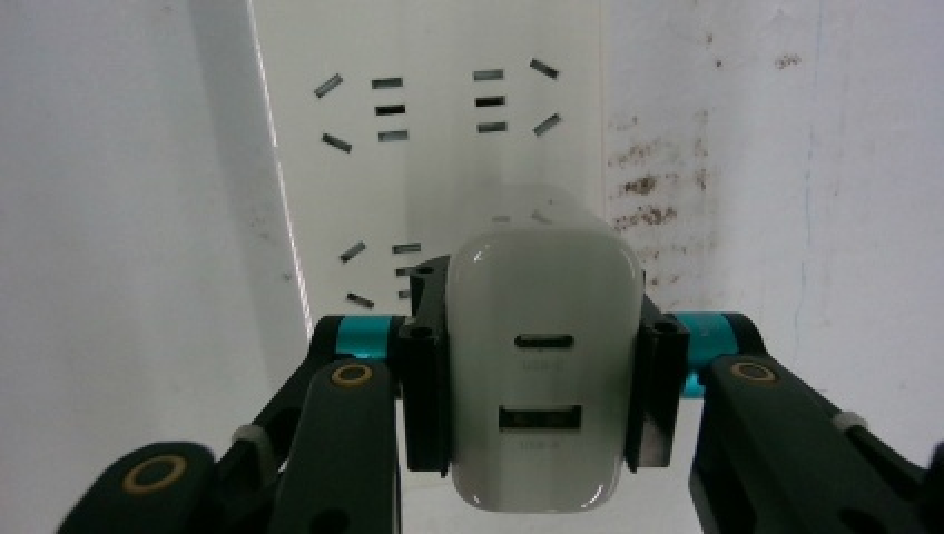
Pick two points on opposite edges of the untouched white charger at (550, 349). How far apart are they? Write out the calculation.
Physical size: about 3.0 cm
Opposite edges: (450, 349), (633, 349)
Size in pixels = 633 - 450 = 183 px
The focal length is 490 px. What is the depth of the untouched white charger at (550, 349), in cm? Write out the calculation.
Depth = focal length * physical size / size in pixels = 490 * 3.0 / 183 = 8.0 cm
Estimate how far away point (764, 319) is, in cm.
17.7
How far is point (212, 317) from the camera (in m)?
0.159
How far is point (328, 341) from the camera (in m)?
0.084
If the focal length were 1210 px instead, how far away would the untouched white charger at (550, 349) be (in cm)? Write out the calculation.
Depth = focal length * physical size / size in pixels = 1210 * 3.0 / 183 = 19.8 cm
